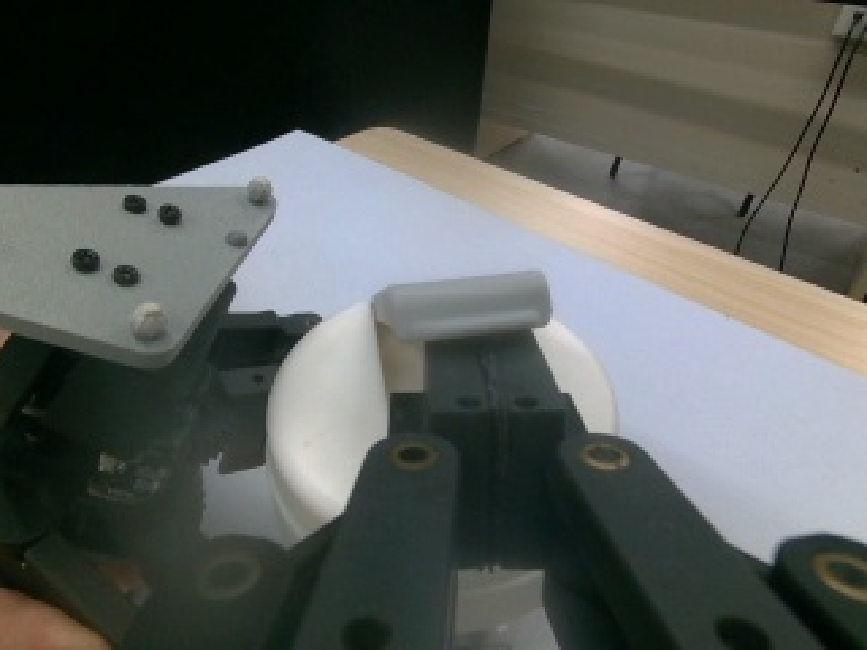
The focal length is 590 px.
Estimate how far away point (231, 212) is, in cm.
12.8
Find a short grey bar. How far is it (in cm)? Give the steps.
Location: (461, 307)
Edge pixels: (378, 317), (547, 299)
Apparent span = sqrt((547 - 378)^2 + (317 - 299)^2) = 170 px
Real span ≈ 2.8 cm
Distance from the camera = focal length * real span / apparent span = 590 * 2.8 / 170 = 9.7 cm
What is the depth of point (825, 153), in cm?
118.1
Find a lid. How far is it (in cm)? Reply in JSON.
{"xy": [321, 394], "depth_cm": 13.0}
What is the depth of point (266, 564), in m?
0.055
